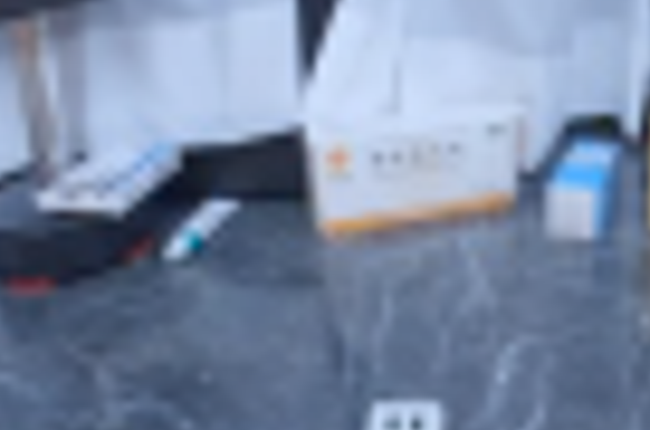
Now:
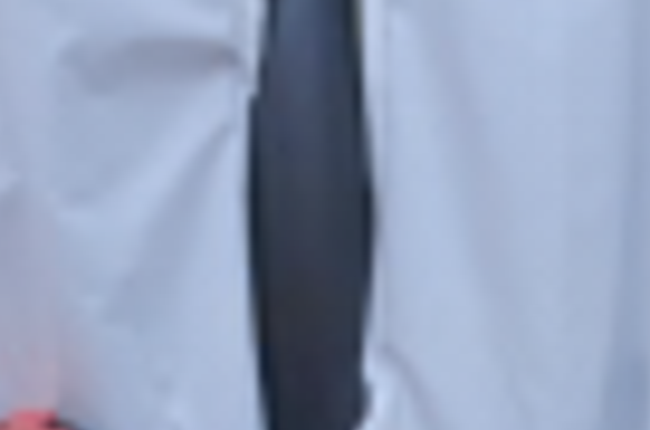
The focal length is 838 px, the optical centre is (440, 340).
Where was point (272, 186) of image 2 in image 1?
out of view
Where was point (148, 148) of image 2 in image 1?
out of view
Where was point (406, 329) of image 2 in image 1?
out of view
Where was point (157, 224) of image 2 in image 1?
out of view
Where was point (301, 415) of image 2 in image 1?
out of view
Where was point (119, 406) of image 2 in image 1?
out of view
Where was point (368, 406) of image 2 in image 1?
out of view
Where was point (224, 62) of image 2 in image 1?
out of view
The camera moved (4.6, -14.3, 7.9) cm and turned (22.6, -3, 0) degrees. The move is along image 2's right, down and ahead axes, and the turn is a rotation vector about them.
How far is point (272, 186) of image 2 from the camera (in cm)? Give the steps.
In image 1: out of view, so can't triangulate
Estimated depth ≈ 60.6 cm
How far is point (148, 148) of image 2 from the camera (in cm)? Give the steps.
In image 1: out of view, so can't triangulate
Estimated depth ≈ 54.1 cm
